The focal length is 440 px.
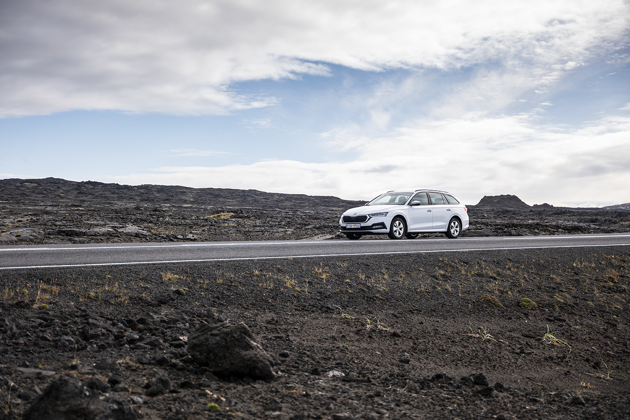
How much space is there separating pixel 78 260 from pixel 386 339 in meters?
6.68

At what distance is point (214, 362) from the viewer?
4.64 m

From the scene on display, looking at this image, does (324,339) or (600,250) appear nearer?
(324,339)

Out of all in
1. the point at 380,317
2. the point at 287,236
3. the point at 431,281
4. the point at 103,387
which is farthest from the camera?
the point at 287,236

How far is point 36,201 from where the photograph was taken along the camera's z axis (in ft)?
147

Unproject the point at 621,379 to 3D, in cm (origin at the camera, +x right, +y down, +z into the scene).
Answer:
(491, 271, 700)

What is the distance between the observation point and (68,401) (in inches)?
129

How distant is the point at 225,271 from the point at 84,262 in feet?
9.60

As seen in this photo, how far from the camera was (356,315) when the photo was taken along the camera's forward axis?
309 inches

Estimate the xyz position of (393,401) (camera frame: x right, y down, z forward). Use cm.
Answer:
(81, 199, 456)

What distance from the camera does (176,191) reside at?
69125mm

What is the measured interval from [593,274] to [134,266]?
41.6ft

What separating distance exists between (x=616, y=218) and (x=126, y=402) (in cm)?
5138

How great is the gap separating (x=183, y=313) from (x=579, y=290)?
33.6ft

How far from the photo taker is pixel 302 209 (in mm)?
53188

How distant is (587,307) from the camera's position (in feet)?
34.3

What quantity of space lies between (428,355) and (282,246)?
7.35 m

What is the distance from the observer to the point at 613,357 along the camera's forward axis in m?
7.93

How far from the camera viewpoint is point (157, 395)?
397 centimetres

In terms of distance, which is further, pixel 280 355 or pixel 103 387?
pixel 280 355

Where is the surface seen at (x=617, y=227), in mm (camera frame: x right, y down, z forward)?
(23449, 1339, 33906)

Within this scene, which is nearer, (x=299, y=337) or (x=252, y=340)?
(x=252, y=340)

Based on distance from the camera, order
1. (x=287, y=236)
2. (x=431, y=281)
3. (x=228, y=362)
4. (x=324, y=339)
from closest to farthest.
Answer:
(x=228, y=362)
(x=324, y=339)
(x=431, y=281)
(x=287, y=236)
